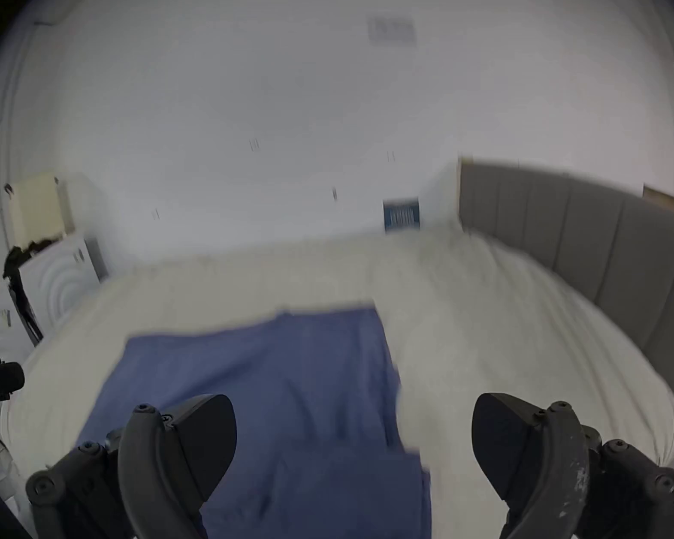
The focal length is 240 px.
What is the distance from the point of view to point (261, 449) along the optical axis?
27.0cm

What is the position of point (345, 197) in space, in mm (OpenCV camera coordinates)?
(37, -335, 1110)

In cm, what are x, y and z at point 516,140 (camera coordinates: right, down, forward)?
(94.9, -72.4, 95.8)

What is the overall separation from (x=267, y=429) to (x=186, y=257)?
1153mm

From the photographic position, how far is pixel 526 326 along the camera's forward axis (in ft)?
1.253

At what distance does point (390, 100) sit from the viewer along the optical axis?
92.2 cm

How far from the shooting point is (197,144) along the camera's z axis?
967 mm

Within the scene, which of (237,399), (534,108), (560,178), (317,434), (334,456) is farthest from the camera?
(534,108)

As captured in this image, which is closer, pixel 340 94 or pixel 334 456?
pixel 334 456

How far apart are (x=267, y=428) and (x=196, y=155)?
1197mm

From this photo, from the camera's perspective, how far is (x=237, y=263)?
0.933m

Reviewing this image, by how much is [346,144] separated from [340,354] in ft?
3.043

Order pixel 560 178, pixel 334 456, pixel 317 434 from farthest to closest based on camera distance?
1. pixel 560 178
2. pixel 317 434
3. pixel 334 456

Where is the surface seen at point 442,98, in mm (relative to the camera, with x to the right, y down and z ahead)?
(478, -821, 903)

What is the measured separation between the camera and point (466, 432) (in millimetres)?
251

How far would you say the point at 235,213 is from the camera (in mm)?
1116

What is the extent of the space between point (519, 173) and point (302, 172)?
87.0cm

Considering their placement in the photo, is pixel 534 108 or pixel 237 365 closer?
pixel 237 365

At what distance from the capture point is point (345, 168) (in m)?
1.055

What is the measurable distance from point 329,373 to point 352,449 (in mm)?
145

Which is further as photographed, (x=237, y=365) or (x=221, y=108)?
(x=221, y=108)

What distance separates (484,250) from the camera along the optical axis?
70.3 centimetres

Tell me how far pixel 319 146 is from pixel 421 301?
83.4 centimetres
